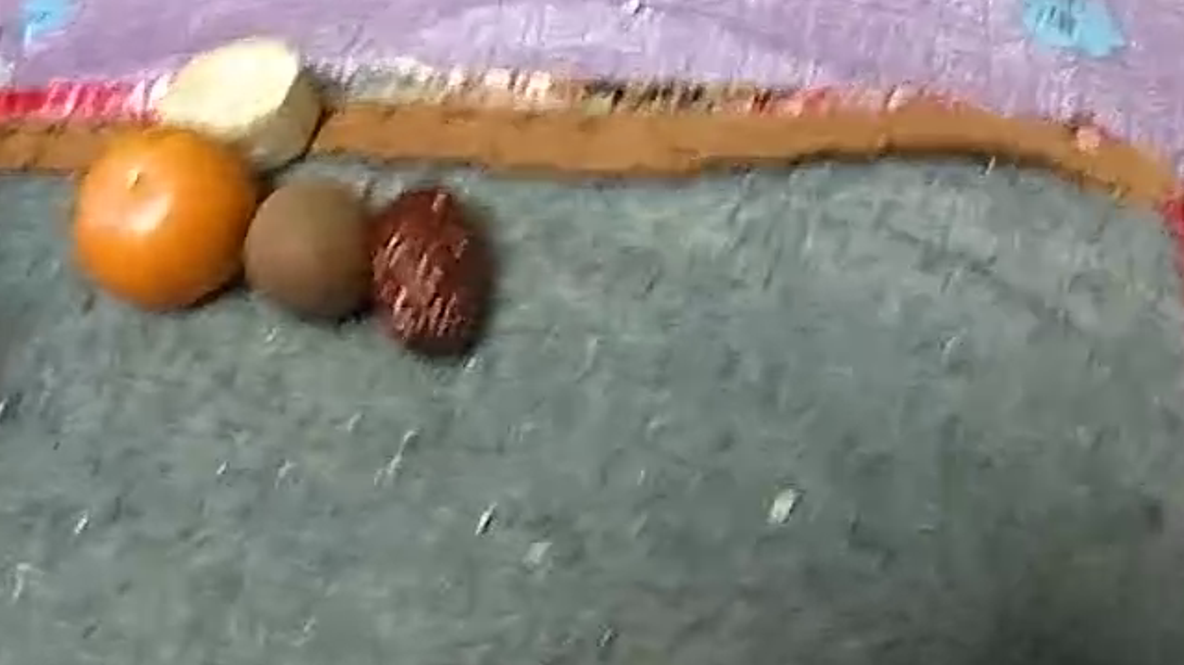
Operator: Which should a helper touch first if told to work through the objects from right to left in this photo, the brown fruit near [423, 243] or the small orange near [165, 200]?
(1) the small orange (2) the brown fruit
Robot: 2
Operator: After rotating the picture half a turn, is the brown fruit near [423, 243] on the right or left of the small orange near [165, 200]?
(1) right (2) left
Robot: 2
